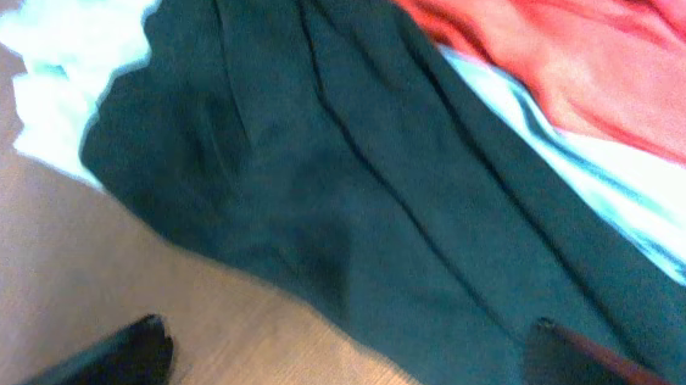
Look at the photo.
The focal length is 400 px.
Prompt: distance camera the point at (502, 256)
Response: 0.190 metres

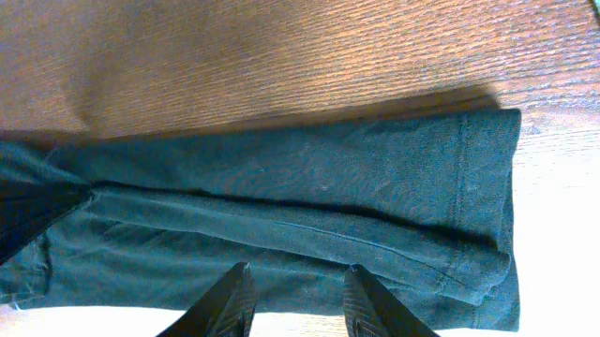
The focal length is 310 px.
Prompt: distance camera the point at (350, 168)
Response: 0.174 metres

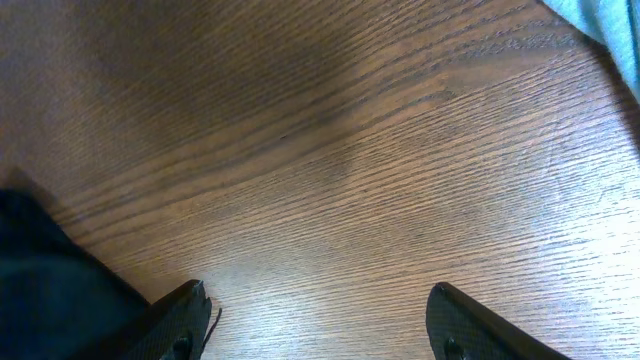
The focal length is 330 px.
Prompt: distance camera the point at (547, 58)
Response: 0.111 metres

